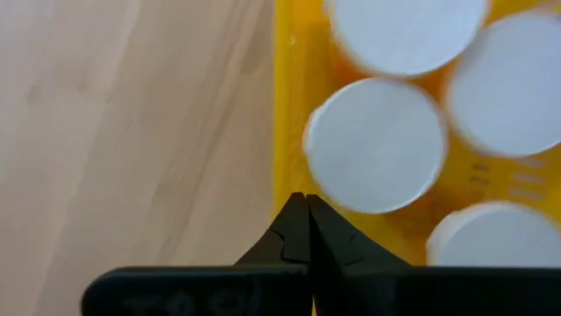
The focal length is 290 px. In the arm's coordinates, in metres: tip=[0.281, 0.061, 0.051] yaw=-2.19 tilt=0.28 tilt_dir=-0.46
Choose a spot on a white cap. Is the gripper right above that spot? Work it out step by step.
White cap: at (374, 135)
Spot straight below the gripper: (305, 189)
Gap right in the image: about 0.021 m
Gap up in the image: about 0.029 m
Image right, in the arm's axes = (cos(yaw), sin(yaw)) = (cos(-2.19), sin(-2.19)) = (-0.580, -0.814)
Image up, in the arm's axes = (-sin(yaw), cos(yaw)) = (0.814, -0.580)
Move = gap right * image right + gap up * image up = 0.021 * (-0.580, -0.814) + 0.029 * (0.814, -0.580) = (0.011, -0.034) m
Goal = tip + move = (0.281, 0.061) + (0.011, -0.034) = (0.292, 0.027) m
Distance to move = sqrt(0.011^2 + (-0.034)^2) = 0.036 m
Lined up (within 0.02 m)? 0.036 >= 0.02, so no
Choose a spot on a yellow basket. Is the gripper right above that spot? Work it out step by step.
Yellow basket: at (479, 178)
Spot straight below the gripper: (305, 189)
Gap right in the image: about 0.096 m
Gap up in the image: about 0.005 m
Image right, in the arm's axes = (cos(yaw), sin(yaw)) = (cos(-2.19), sin(-2.19)) = (-0.580, -0.814)
Image up, in the arm's axes = (-sin(yaw), cos(yaw)) = (0.814, -0.580)
Move = gap right * image right + gap up * image up = 0.096 * (-0.580, -0.814) + 0.005 * (0.814, -0.580) = (-0.052, -0.081) m
Goal = tip + move = (0.281, 0.061) + (-0.052, -0.081) = (0.229, -0.020) m
Distance to move = sqrt((-0.052)^2 + (-0.081)^2) = 0.096 m
Lined up (within 0.02 m)? 0.096 >= 0.02, so no
